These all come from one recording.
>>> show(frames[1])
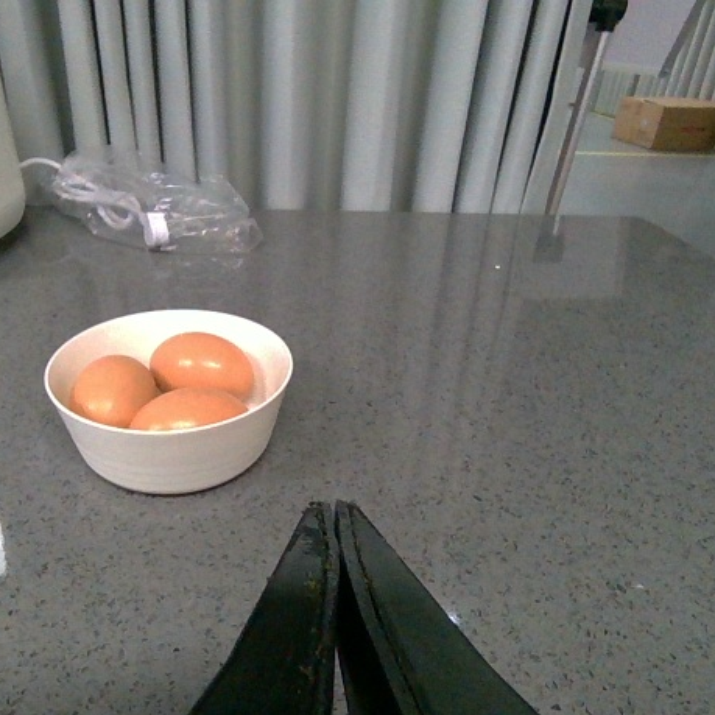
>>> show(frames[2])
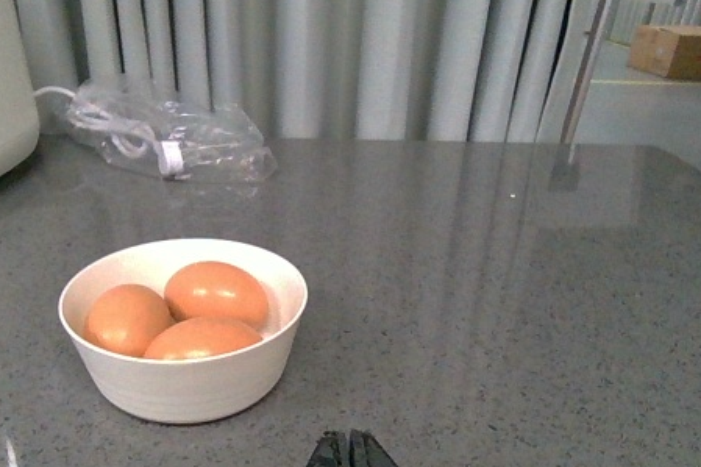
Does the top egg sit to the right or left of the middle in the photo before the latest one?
left
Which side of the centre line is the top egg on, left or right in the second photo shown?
left
